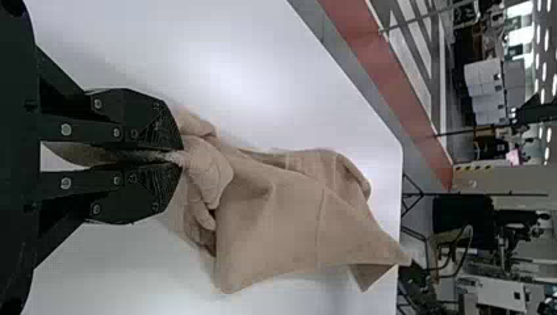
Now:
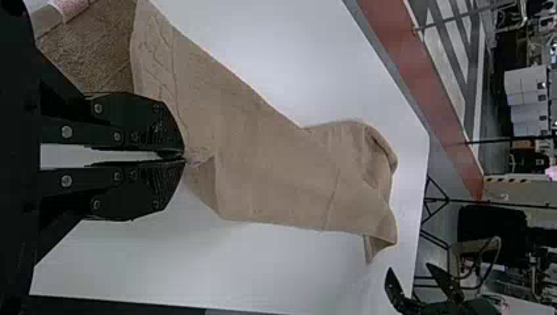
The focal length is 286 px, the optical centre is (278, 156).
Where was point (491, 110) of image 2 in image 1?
[455, 101]
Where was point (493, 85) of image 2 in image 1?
[454, 78]
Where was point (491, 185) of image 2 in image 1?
[460, 174]
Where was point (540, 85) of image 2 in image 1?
[496, 77]
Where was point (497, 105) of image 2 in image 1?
[459, 96]
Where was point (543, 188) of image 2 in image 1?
[505, 173]
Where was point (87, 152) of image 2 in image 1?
hidden
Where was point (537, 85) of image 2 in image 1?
[494, 77]
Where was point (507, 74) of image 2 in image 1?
[466, 67]
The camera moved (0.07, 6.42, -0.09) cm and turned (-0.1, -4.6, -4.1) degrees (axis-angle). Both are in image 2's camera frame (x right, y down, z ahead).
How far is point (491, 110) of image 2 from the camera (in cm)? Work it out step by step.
Match in image 1: (455, 101)
Lens distortion: small
Without the rotation = (455, 101) rotated by (0.1, 4.6, 4.1) degrees = (492, 112)
Shift in y = 112 − 110 = 2 px, too small to triangulate
Depth by eye ≈ 711.2 cm
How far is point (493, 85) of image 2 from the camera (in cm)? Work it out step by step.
Match in image 1: (454, 78)
Lens distortion: small
Without the rotation = (454, 78) rotated by (0.1, 4.6, 4.1) degrees = (493, 87)
Shift in y = 87 − 85 = 2 px, too small to triangulate
Depth by eye ≈ 728.9 cm
